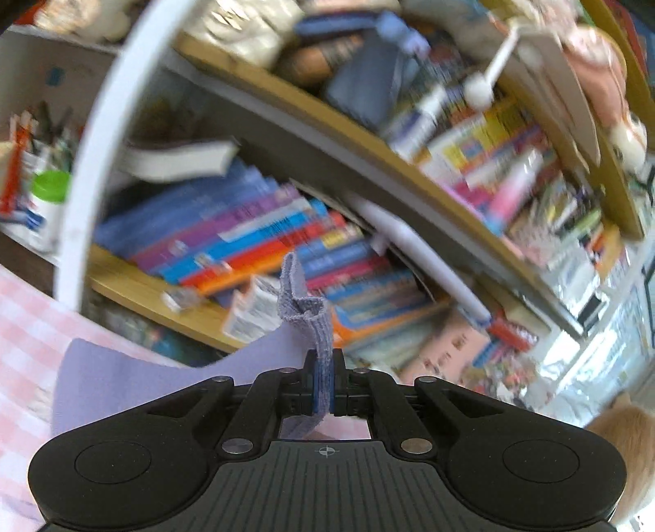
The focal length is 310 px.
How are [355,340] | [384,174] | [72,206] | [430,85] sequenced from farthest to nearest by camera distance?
[355,340]
[384,174]
[430,85]
[72,206]

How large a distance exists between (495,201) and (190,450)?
0.465 metres

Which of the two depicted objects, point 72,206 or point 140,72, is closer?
point 140,72

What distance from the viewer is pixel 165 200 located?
13.39 inches

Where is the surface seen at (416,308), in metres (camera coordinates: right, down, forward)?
(0.138, 0.040, 0.466)

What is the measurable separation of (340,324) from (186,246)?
0.227 meters

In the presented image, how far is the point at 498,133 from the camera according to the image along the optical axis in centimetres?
37.1

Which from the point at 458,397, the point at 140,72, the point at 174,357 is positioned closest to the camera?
the point at 458,397

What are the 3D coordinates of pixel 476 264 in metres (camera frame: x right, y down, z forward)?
(0.298, -0.035, 0.563)

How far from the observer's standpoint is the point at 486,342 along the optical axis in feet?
1.427

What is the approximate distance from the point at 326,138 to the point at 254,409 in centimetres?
37.9

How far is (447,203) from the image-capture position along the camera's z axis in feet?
1.082

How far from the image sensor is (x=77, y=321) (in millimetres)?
267

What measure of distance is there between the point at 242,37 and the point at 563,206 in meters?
0.511

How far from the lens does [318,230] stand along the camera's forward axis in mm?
397

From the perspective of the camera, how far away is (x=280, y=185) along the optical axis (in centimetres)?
36.9

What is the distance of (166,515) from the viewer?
0.035 m

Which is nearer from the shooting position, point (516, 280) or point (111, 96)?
point (111, 96)

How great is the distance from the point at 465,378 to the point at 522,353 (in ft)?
0.486

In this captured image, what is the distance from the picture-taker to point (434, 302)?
0.463m

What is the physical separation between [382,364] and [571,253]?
0.372 m

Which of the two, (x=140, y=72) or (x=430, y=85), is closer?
(x=140, y=72)

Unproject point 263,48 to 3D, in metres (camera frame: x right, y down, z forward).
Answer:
(-0.063, -0.231, 0.231)
